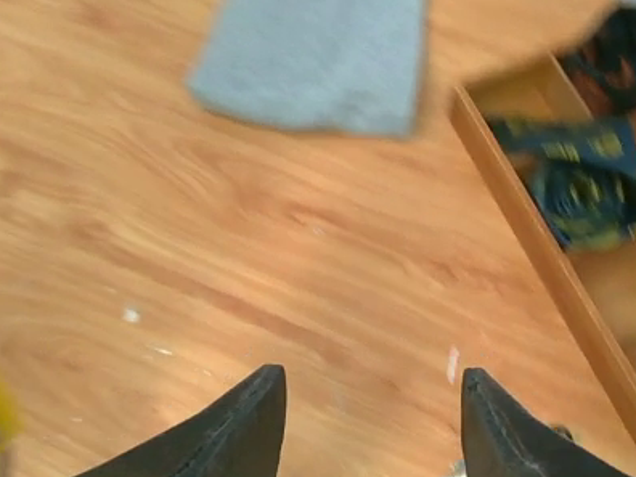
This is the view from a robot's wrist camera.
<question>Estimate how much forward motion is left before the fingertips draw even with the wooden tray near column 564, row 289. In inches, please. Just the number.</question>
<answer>9.0</answer>
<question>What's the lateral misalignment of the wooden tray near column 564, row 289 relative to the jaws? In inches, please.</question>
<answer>right 5.2</answer>
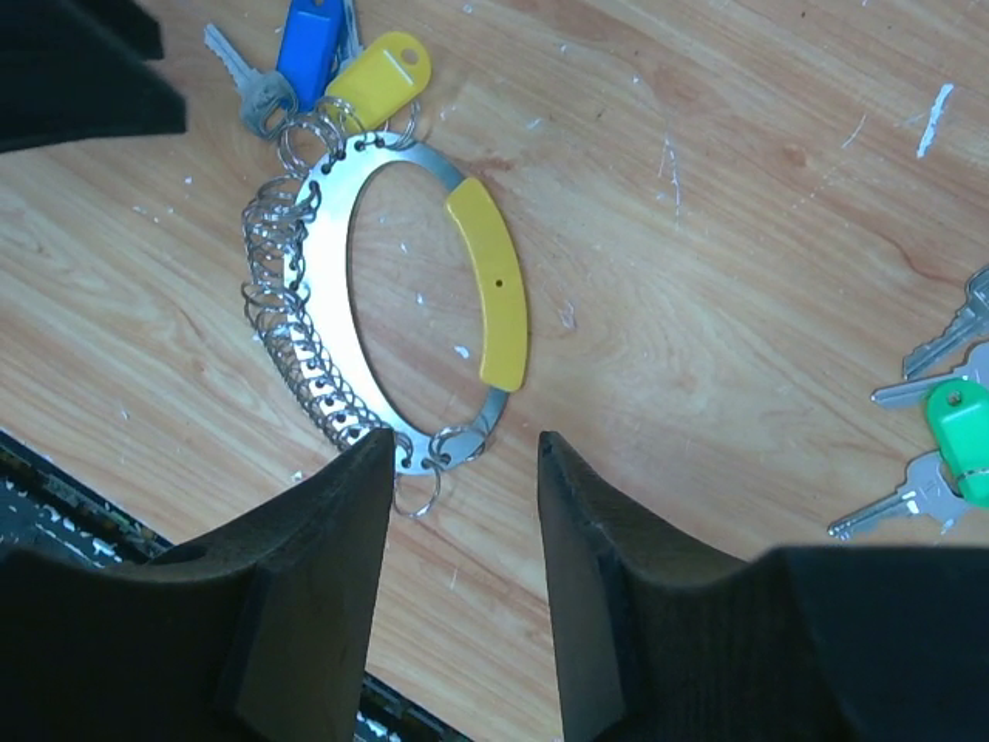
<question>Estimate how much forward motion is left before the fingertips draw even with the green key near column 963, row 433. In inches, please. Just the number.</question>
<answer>1.5</answer>
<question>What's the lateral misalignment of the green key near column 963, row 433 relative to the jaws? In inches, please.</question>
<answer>right 6.9</answer>
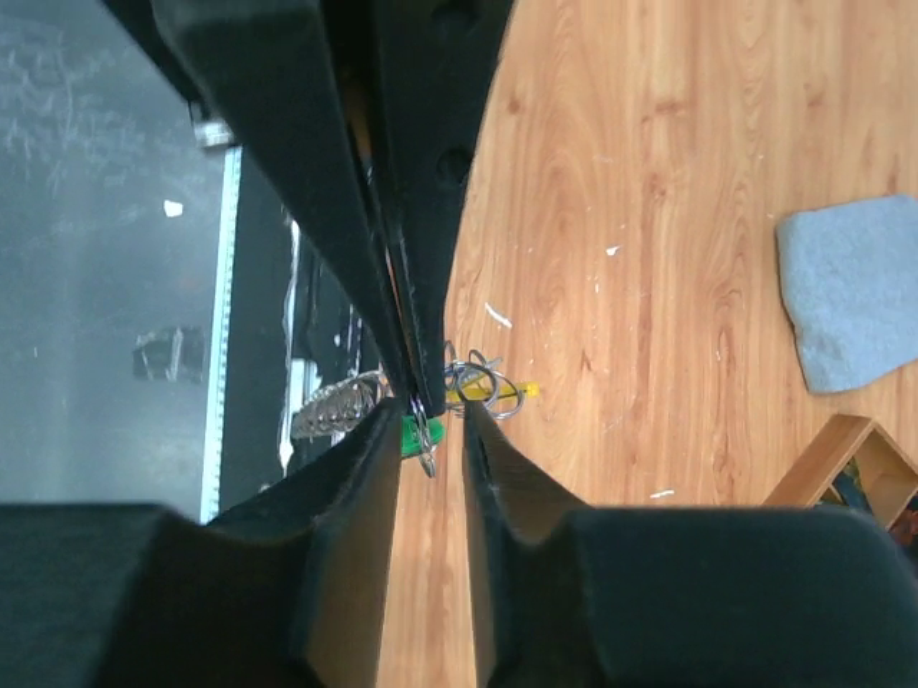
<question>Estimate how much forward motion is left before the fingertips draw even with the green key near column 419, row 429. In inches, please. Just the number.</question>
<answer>0.2</answer>
